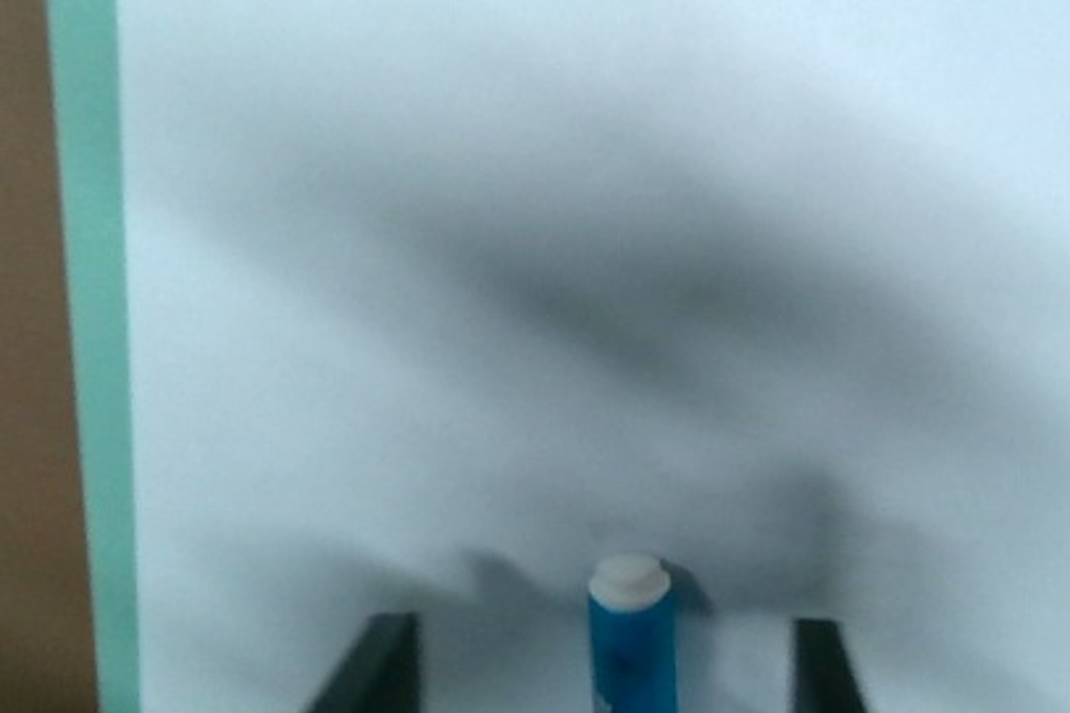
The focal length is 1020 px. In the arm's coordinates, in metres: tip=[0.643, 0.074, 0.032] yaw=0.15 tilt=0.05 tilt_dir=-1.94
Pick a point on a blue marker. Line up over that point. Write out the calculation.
Blue marker: pixel (634, 680)
Going straight down, the gripper lands at: (621, 609)
Gap right in the picture ≈ 0.002 m
Gap up in the picture ≈ -0.013 m
Picture right, in the arm's axes = (cos(yaw), sin(yaw)) = (cos(0.15), sin(0.15)) = (0.989, 0.149)
Picture up, in the arm's axes = (-sin(yaw), cos(yaw)) = (-0.149, 0.989)
Move = gap right × picture right + gap up × picture up = 0.002 × (0.989, 0.149) + (-0.013) × (-0.149, 0.989) = (0.004, -0.013) m
Goal = tip + move = (0.643, 0.074) + (0.004, -0.013) = (0.647, 0.061) m
Length of the move = √(0.004² + (-0.013)²) = 0.014 m
Lined up to begin with (within 0.02 m)? 0.014 < 0.02, so yes
